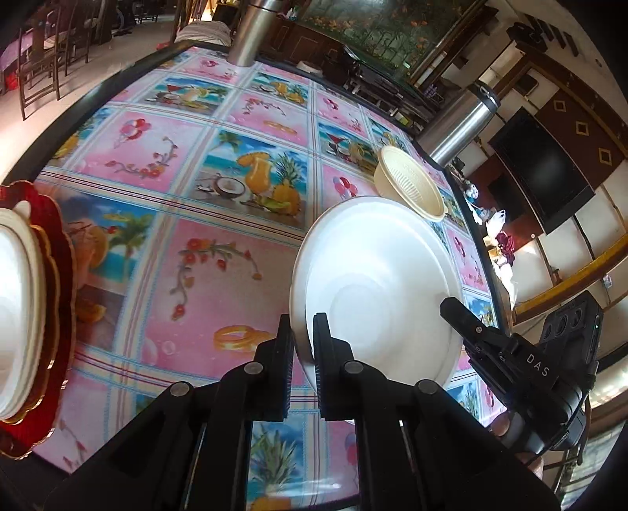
What distance is the white bowl @ [373, 283] from the camera at? -> 18.6 cm.
In the actual world, the round table @ [220, 256] is how far from the surface at [271, 195]? -> 9.4 cm.
What is the range offset of the cream ribbed bowl @ [408, 184] behind the round table @ [220, 256]? -> 19.8 cm.
How far does the camera sit from the surface at [423, 202]? -> 37.6 cm.
How far away from the viewer does the surface at [109, 156] sit? -> 18.1 cm.
